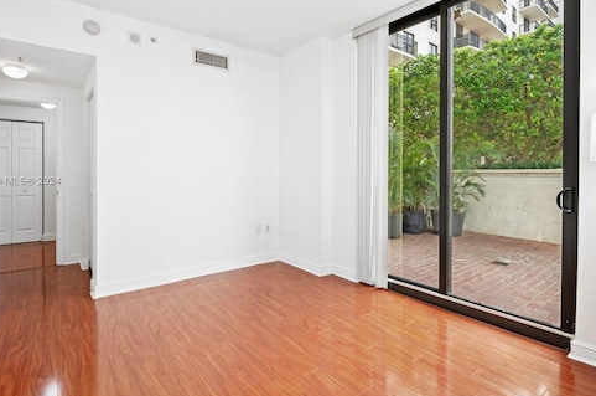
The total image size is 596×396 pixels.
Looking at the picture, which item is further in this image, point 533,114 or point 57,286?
point 57,286

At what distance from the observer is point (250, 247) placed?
4598 mm

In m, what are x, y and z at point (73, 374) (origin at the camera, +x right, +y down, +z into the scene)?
(-1.37, 1.07, 2.14)

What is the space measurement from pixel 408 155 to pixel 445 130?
54 centimetres

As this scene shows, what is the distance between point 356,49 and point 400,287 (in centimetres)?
266

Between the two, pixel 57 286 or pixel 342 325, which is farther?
pixel 57 286

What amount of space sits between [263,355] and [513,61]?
295 centimetres

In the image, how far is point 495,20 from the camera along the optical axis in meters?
2.76

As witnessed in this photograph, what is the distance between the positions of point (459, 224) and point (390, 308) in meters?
0.99

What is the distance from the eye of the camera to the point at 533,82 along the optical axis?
101 inches

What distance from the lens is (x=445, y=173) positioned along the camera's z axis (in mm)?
3095

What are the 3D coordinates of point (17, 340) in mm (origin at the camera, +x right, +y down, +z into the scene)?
(-2060, 1042, 2552)

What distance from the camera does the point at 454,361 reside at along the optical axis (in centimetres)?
226

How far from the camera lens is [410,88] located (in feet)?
11.4

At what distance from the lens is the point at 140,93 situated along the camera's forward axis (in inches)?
142

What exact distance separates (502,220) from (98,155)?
3.81 metres

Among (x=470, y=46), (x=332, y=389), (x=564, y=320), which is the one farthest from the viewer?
(x=470, y=46)

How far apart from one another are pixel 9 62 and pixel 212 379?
3.82 m

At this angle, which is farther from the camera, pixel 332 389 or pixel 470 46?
pixel 470 46

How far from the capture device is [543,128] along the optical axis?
2.54m

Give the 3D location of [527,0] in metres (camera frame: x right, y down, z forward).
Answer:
(1.78, -1.53, 2.56)

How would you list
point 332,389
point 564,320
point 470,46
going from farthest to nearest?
point 470,46
point 564,320
point 332,389

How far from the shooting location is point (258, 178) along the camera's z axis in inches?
183
